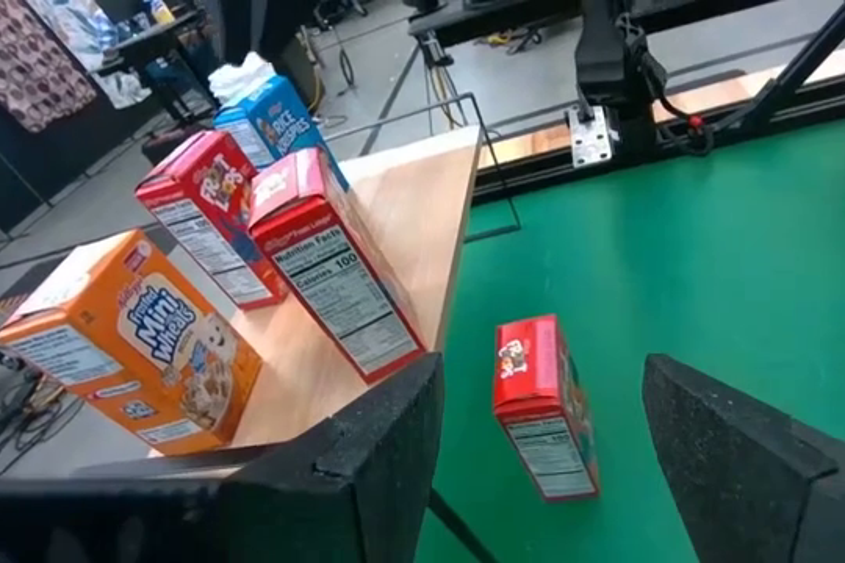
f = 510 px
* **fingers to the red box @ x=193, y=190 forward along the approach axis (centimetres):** 25.1
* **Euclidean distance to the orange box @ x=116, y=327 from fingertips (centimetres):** 25.4
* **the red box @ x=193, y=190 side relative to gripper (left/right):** left
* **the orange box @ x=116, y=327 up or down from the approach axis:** down
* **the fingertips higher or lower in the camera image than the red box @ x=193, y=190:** lower
